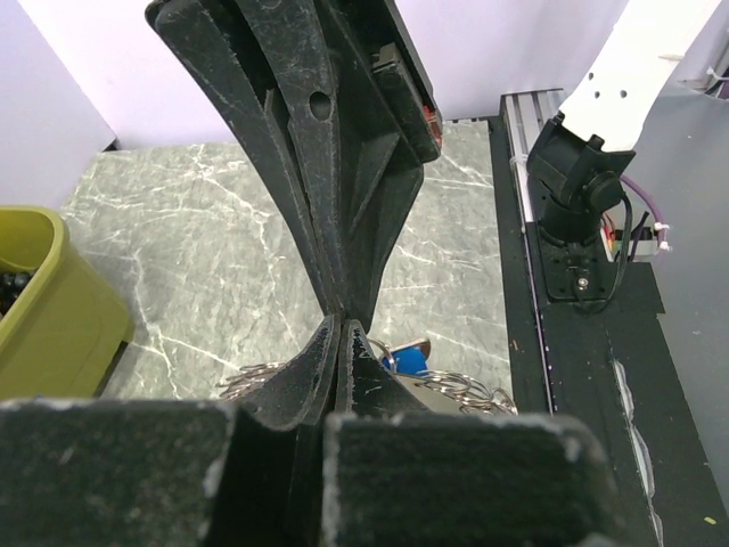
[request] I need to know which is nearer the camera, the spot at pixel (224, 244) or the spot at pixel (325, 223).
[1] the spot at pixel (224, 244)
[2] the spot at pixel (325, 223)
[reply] [2] the spot at pixel (325, 223)
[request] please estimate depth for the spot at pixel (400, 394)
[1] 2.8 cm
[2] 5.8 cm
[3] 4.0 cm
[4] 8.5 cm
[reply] [4] 8.5 cm
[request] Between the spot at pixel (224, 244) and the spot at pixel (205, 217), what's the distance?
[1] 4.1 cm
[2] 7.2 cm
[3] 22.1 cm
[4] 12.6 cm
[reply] [2] 7.2 cm
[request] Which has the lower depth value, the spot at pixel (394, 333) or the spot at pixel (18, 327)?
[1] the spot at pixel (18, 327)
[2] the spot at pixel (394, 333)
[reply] [1] the spot at pixel (18, 327)
